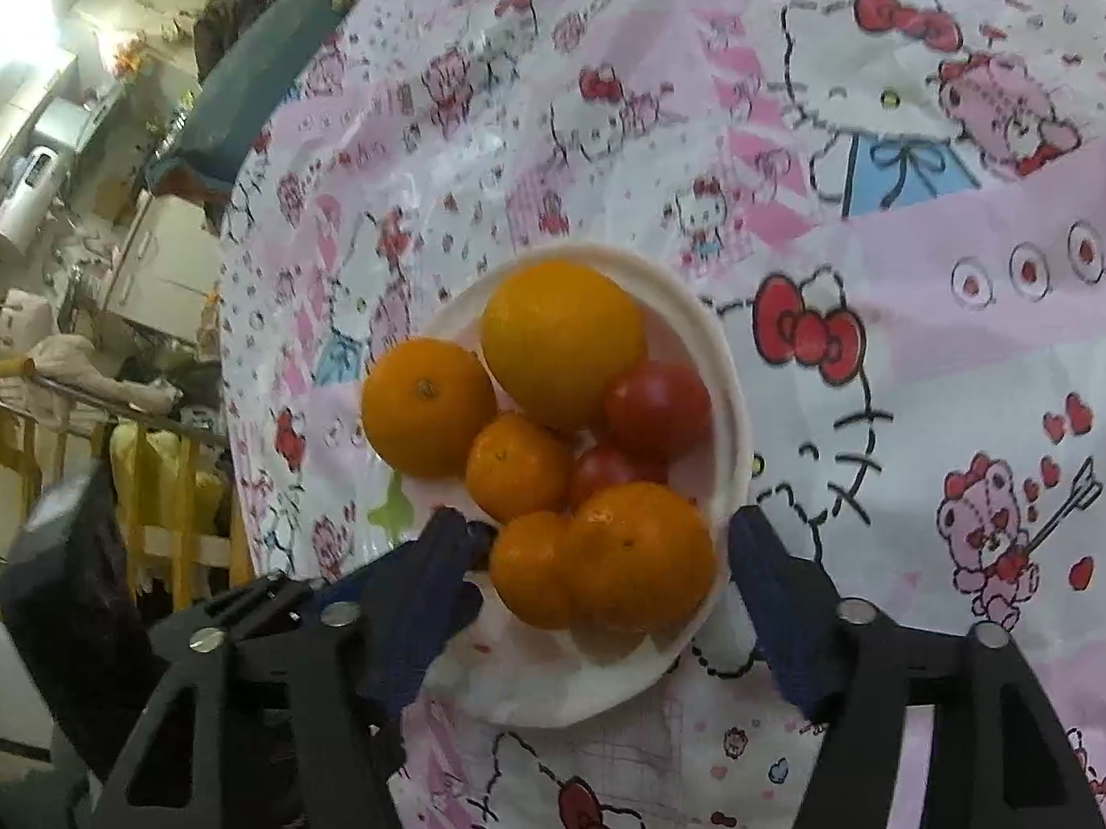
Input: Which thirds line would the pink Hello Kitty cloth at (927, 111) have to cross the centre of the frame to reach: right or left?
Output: Left
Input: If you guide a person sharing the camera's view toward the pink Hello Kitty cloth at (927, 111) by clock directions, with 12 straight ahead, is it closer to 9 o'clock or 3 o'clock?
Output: 3 o'clock
